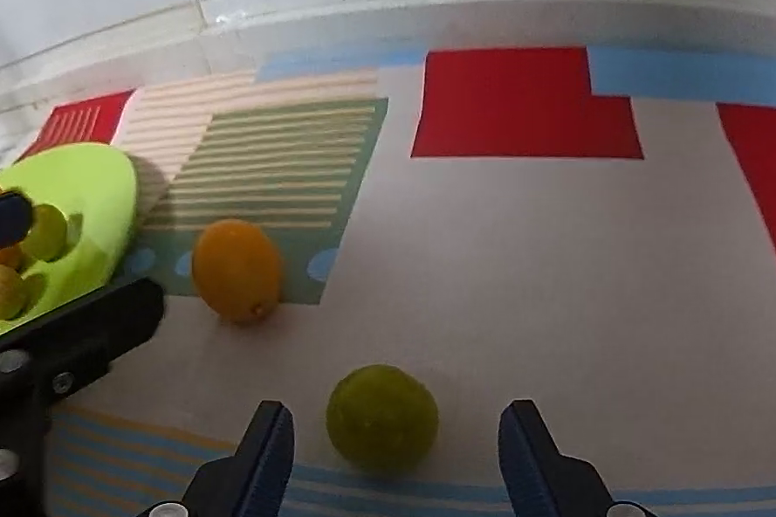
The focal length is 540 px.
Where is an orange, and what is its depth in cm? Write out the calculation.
Position in the image: (235, 268)
Endpoints: (236, 219), (236, 322)
Apparent size = 322 - 219 = 103 px
Real size: about 3.6 cm
Depth = focal length * real size / apparent size = 540 * 3.6 / 103 = 18.9 cm
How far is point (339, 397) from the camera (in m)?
0.136
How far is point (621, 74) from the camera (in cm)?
24.8
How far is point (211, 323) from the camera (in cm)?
19.1
